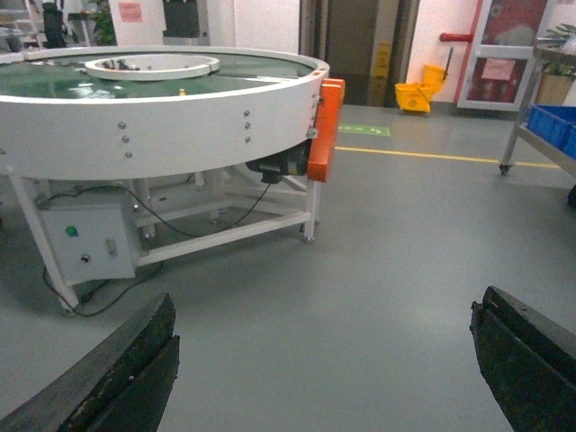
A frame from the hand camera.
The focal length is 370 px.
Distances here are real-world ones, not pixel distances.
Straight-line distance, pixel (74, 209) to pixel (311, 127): 931 millimetres.
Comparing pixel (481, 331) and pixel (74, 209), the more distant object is pixel (74, 209).
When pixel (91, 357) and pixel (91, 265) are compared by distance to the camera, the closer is pixel (91, 357).
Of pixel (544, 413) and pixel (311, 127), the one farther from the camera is pixel (311, 127).
